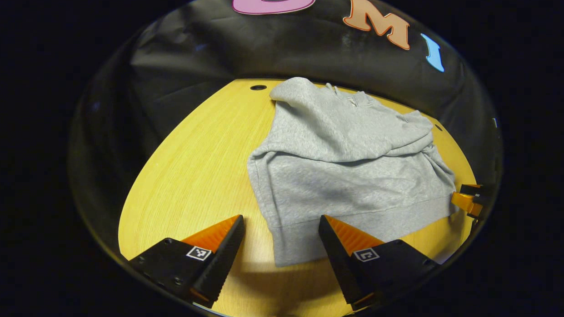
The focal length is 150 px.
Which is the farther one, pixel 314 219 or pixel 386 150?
pixel 386 150

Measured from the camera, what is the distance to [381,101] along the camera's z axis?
434 mm

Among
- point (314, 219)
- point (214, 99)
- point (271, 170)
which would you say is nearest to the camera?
point (314, 219)

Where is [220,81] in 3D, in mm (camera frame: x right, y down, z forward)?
(-249, -352, 467)

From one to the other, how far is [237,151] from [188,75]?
48.7cm

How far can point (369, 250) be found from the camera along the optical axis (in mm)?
61

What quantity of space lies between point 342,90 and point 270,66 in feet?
0.932

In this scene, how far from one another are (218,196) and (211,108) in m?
0.271

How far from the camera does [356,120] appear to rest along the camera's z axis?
25.2 centimetres

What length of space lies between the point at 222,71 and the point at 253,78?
12.9 cm

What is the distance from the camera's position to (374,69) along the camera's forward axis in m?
0.359

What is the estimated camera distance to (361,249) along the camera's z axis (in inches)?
2.72

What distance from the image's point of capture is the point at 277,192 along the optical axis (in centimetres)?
15.6

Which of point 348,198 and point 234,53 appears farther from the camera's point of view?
point 234,53

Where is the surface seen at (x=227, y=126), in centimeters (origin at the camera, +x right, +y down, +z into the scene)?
(-10.7, -7.1, 26.2)

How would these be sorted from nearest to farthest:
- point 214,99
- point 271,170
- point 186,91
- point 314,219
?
point 314,219, point 271,170, point 214,99, point 186,91

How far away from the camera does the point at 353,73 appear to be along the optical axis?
0.406 meters

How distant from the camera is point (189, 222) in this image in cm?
13.3

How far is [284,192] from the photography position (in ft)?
0.513

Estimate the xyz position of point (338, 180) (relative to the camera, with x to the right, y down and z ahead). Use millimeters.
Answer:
(66, 29, 158)

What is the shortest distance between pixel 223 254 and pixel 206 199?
0.330ft

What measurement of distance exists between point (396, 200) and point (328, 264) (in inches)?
4.68
